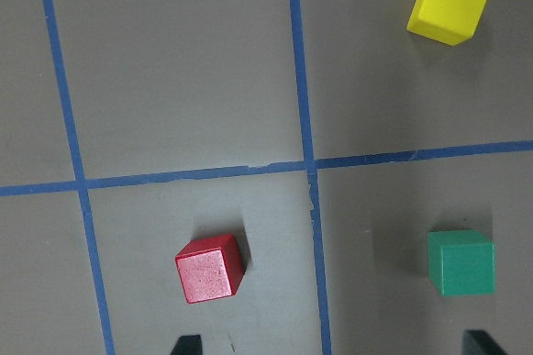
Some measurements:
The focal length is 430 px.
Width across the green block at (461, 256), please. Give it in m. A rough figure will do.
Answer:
Somewhere near 0.06m.
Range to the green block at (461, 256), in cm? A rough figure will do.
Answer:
Looks like 39cm.
